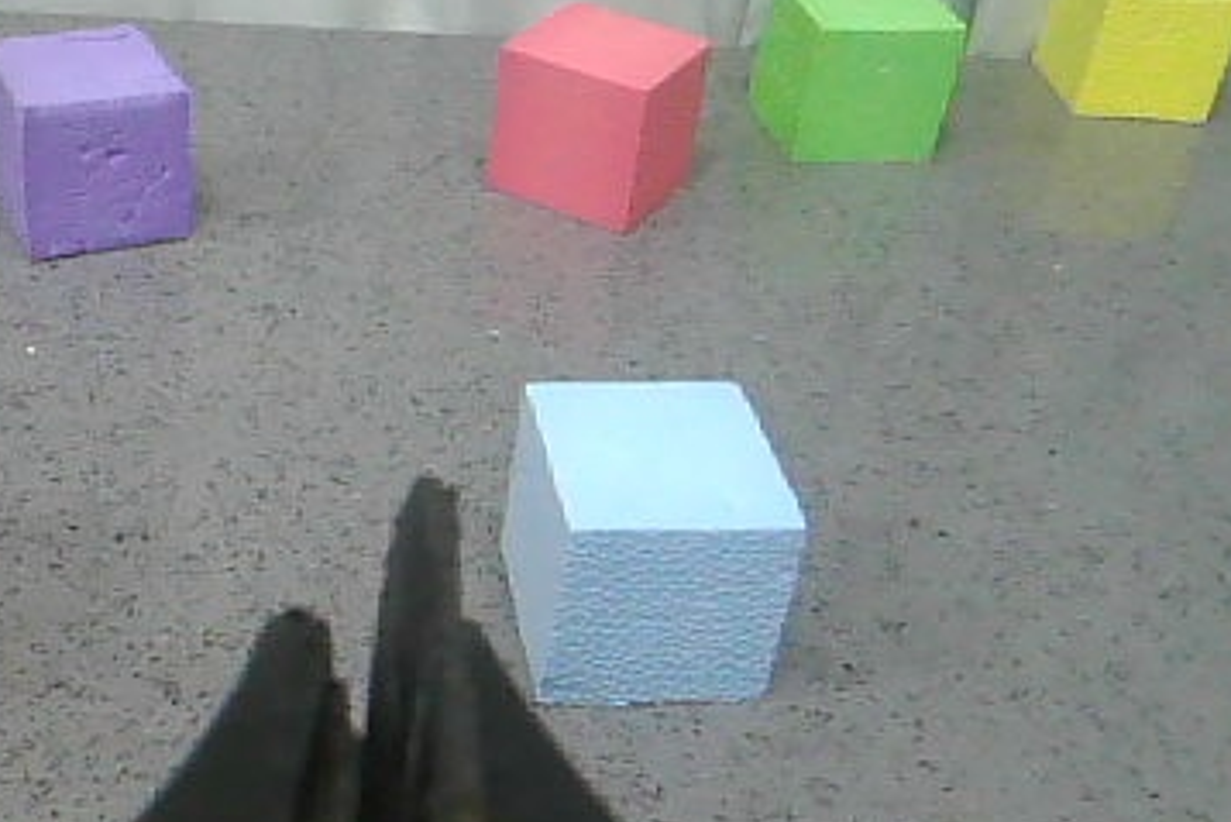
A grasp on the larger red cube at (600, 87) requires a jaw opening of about 8.1 centimetres.
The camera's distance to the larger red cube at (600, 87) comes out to 61.1 centimetres.
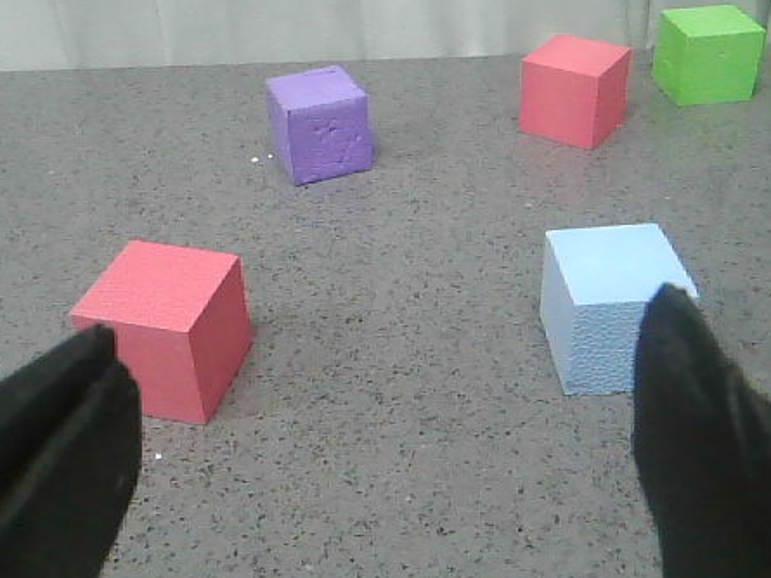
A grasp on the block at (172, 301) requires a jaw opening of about 9.4 centimetres.
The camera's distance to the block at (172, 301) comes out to 40.0 centimetres.
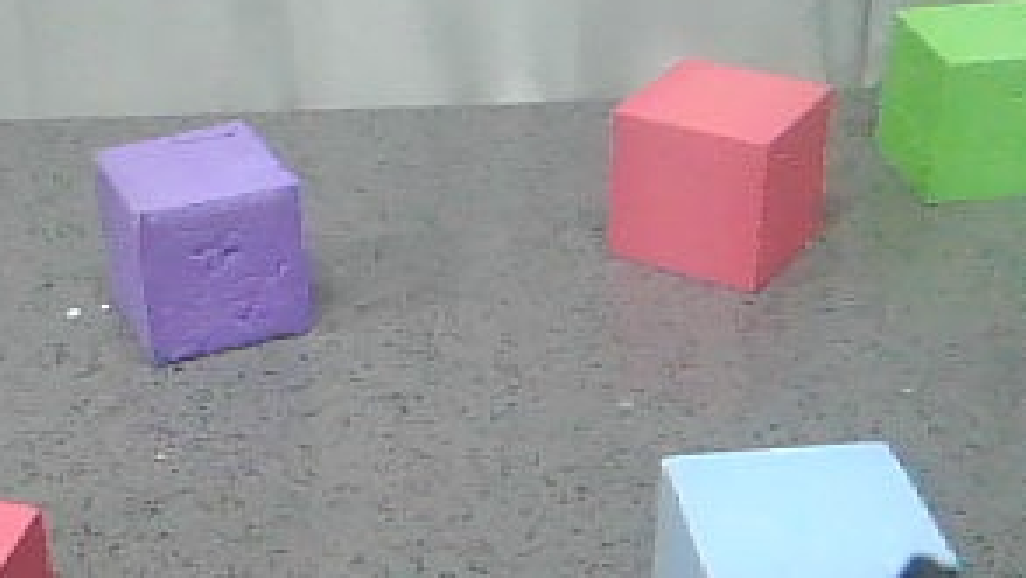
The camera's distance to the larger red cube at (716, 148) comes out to 60.7 centimetres.
